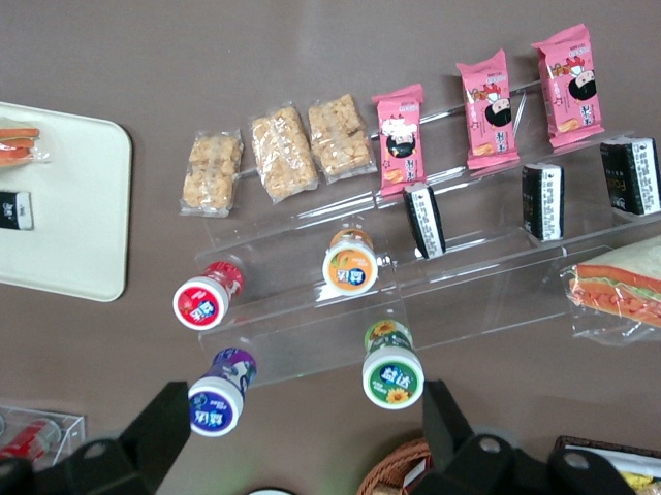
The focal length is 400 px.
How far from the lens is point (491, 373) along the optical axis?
1.956 feet

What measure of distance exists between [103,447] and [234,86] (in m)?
0.509

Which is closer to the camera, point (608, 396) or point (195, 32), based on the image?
point (195, 32)

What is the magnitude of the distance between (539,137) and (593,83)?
0.282ft

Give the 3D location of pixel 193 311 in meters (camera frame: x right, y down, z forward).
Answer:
(-0.148, 0.067, 0.417)

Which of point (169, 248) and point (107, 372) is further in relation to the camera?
point (107, 372)

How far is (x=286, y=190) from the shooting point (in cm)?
50.3

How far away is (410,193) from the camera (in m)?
0.402

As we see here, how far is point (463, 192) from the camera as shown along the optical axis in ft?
1.756

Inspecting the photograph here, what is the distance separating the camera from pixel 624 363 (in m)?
0.578

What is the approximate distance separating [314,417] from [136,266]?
0.361m

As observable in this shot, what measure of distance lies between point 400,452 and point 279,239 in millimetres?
359

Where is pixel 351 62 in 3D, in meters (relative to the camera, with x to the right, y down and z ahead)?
(0.021, -0.239, 0.509)

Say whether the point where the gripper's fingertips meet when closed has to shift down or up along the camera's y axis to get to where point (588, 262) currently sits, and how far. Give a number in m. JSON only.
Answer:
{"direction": "up", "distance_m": 0.039}

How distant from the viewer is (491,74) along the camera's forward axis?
1.453 feet

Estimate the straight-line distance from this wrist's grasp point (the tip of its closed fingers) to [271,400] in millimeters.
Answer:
522

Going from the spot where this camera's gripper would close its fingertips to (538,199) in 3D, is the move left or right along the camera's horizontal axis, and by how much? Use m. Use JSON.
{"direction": "right", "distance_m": 0.214}

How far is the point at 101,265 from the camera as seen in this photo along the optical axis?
1.952ft

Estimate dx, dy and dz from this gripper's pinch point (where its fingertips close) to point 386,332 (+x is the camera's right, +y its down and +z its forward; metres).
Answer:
(0.062, 0.031, 0.244)

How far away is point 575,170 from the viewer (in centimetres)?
51.8

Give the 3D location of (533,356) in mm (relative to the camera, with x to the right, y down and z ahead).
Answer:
(294, 161, 585)

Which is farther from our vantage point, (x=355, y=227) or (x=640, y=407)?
(x=640, y=407)

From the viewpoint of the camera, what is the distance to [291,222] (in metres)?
0.563

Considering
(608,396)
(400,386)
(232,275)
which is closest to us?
(400,386)

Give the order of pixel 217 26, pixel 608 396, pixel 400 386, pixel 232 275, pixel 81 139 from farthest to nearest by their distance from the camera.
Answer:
1. pixel 608 396
2. pixel 81 139
3. pixel 217 26
4. pixel 232 275
5. pixel 400 386

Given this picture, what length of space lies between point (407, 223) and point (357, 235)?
0.129m

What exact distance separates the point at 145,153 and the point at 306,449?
52.1 cm
